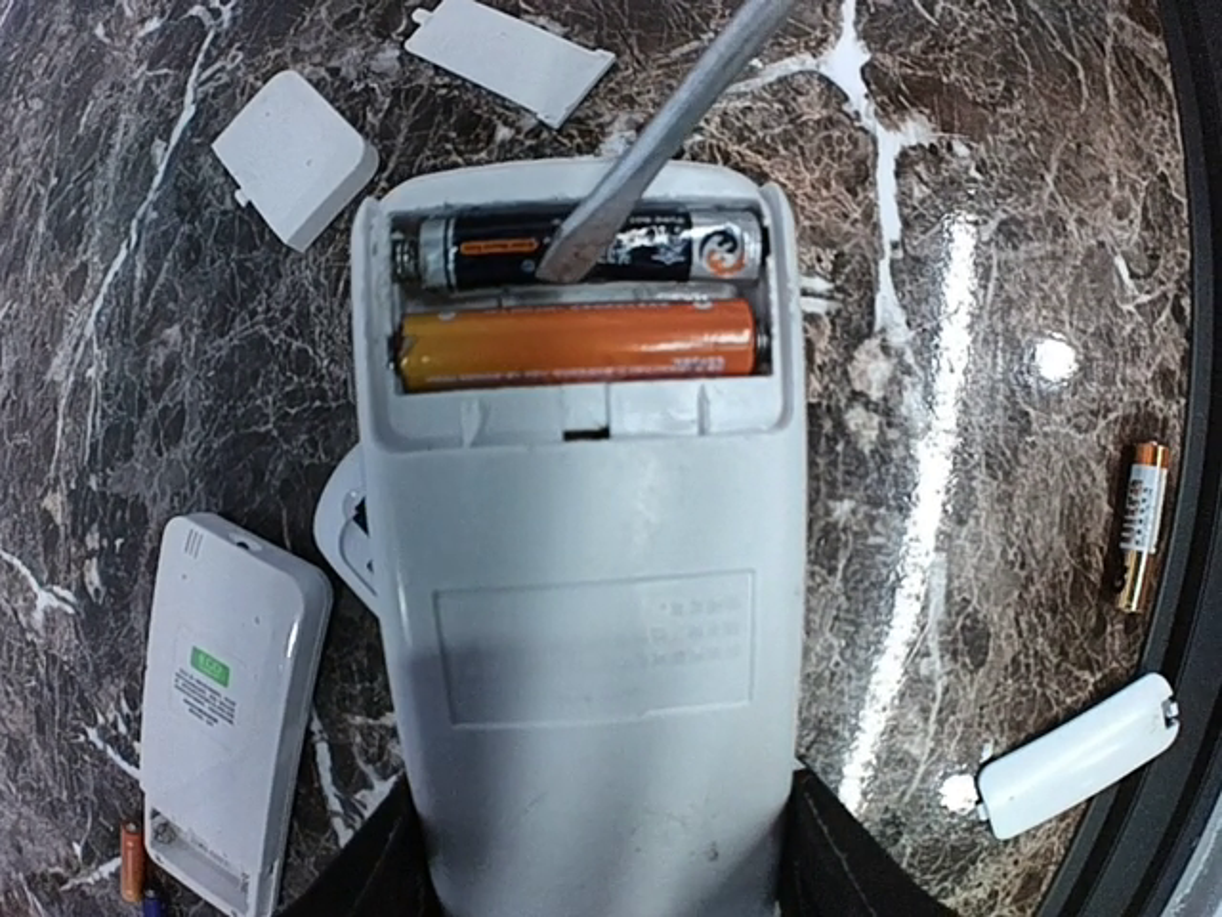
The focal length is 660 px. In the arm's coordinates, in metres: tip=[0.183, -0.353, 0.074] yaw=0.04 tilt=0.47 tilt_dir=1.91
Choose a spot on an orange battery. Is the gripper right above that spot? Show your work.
Orange battery: pixel (583, 342)
Spot straight below the gripper: (610, 808)
Error right in the picture ~ 0.001 m
Error up in the picture ~ 0.066 m
Picture right, in the arm's axes = (cos(yaw), sin(yaw)) = (cos(0.04), sin(0.04)) = (0.999, 0.040)
Picture up, in the arm's axes = (-sin(yaw), cos(yaw)) = (-0.040, 0.999)
Move = error right * picture right + error up * picture up = 0.001 * (0.999, 0.040) + 0.066 * (-0.040, 0.999) = (-0.002, 0.066) m
Target = tip + move = (0.183, -0.353) + (-0.002, 0.066) = (0.181, -0.287) m
Distance to move = sqrt((-0.002)**2 + 0.066**2) = 0.066 m
Lined up (within 0.02 m)? 0.066 >= 0.02, so no
